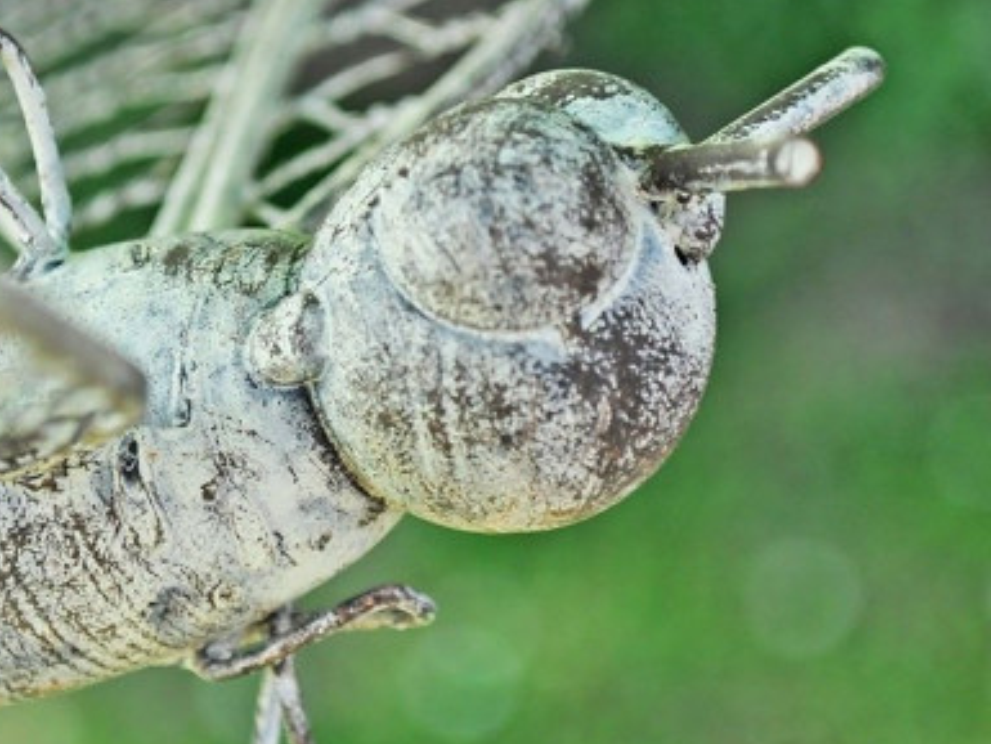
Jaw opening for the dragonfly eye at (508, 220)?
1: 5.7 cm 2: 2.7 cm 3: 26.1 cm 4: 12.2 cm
2: 2.7 cm
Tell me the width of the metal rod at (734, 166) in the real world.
0.5 cm.
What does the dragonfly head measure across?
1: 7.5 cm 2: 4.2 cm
2: 4.2 cm
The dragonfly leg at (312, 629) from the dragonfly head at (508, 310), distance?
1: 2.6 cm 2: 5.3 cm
2: 5.3 cm
